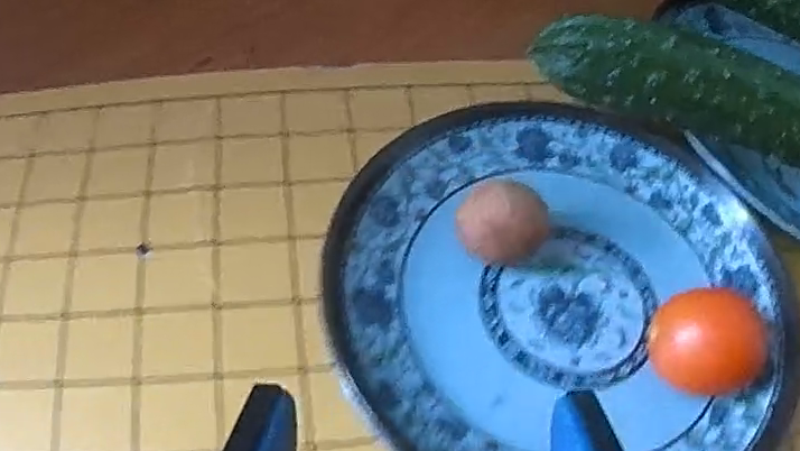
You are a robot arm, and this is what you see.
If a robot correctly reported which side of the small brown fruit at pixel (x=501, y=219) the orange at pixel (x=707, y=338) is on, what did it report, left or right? Right
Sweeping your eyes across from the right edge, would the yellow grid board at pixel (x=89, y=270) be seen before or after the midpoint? After
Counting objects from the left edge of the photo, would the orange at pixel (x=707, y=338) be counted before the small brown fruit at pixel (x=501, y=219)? No
